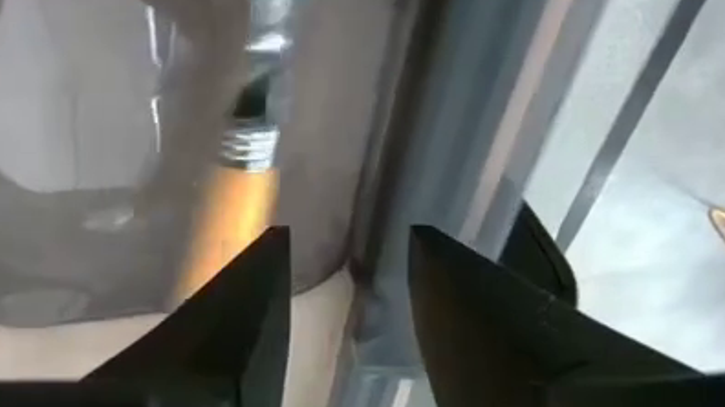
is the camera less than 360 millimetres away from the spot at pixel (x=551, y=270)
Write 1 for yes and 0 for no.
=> 1
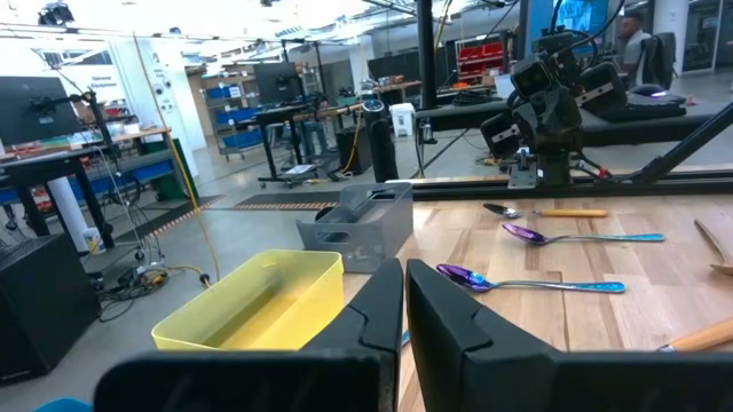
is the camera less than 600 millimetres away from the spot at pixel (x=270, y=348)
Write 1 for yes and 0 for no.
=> 1
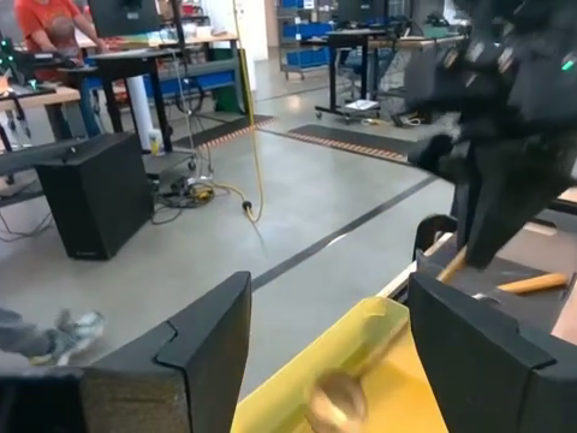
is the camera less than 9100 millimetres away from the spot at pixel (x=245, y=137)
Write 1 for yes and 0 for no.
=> 1
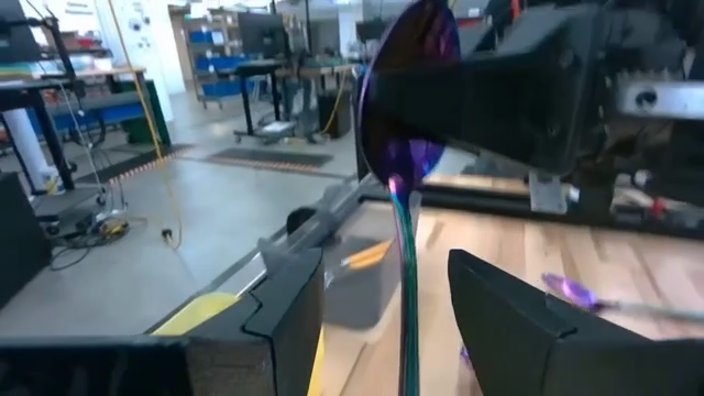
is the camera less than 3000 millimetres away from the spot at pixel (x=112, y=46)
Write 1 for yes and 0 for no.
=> 0
